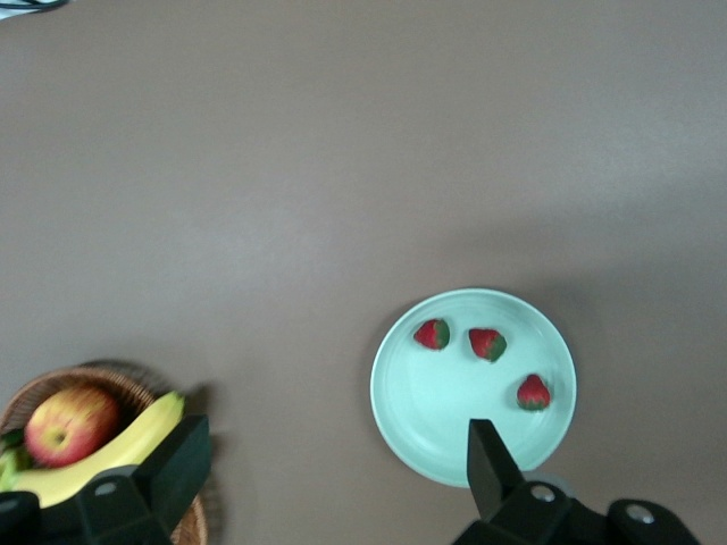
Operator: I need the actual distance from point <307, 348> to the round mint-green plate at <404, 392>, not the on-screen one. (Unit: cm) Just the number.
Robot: 11.1
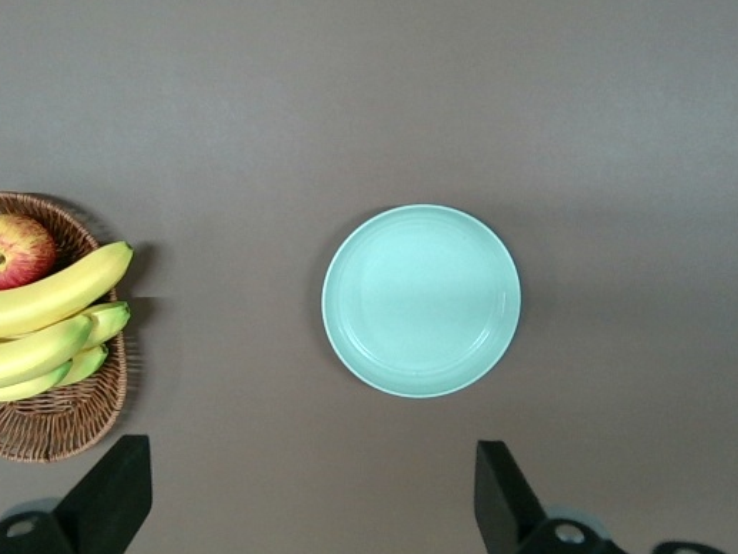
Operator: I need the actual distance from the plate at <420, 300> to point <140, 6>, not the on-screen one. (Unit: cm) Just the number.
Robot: 39.8
